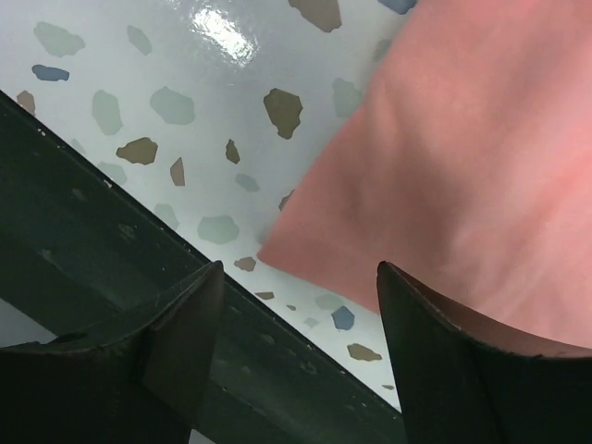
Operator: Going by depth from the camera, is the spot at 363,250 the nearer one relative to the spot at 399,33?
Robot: Nope.
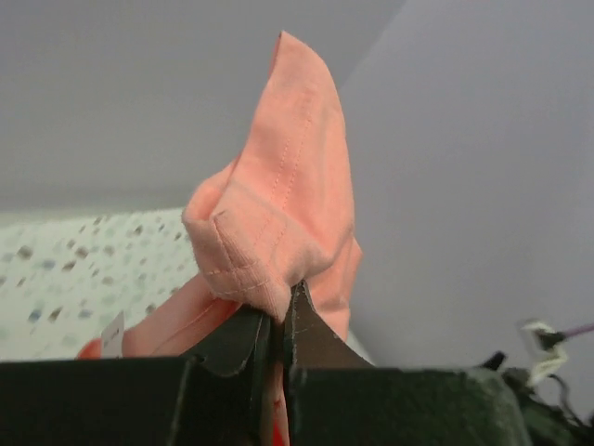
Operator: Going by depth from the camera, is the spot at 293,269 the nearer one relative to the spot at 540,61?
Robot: Yep.
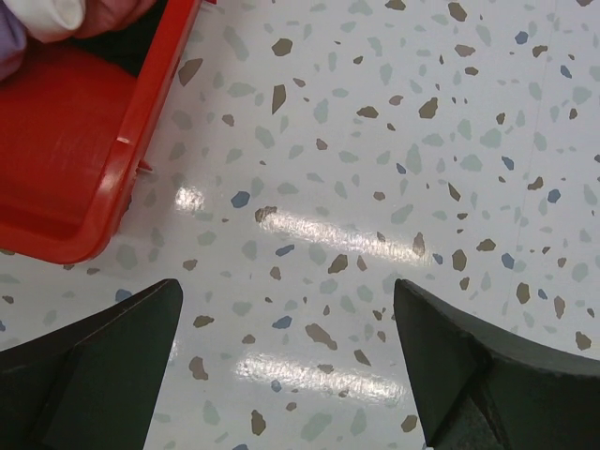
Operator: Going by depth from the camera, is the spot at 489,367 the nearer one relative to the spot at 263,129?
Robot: Yep.
